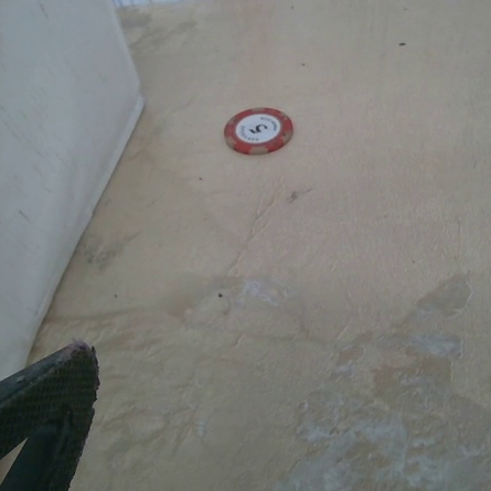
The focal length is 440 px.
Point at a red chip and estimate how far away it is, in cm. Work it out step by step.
Position in the image: (256, 131)
Edges: (224, 130), (292, 130)
Size in the image = 292 - 224 = 68 px
Physical size ≈ 4.0 cm
Depth = focal length · physical size / size in the image = 440 · 4.0 / 68 = 25.9 cm
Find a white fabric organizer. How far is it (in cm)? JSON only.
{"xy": [47, 102], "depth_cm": 18.0}
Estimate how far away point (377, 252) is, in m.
0.20
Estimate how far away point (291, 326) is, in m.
0.17
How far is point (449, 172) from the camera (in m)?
0.23
